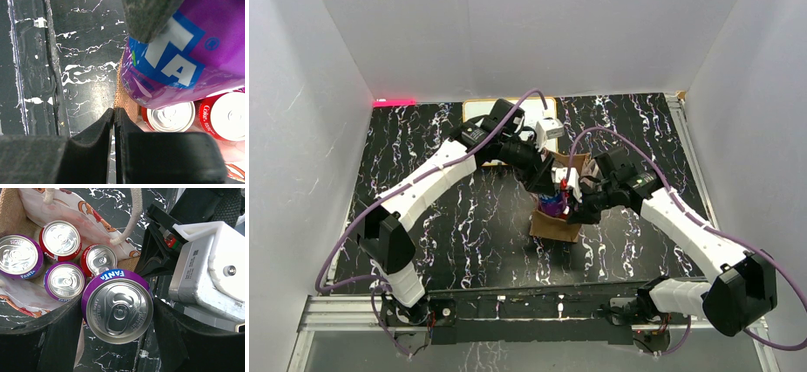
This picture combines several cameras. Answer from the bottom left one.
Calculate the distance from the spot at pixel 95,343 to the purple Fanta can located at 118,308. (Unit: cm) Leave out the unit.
28.3
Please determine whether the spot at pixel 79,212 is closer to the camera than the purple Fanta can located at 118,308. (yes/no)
no
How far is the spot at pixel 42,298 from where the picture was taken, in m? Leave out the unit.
0.266
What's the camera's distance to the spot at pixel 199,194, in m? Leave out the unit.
0.128
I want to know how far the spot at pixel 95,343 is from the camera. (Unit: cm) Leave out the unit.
36.1
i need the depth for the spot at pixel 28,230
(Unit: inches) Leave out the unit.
12.1
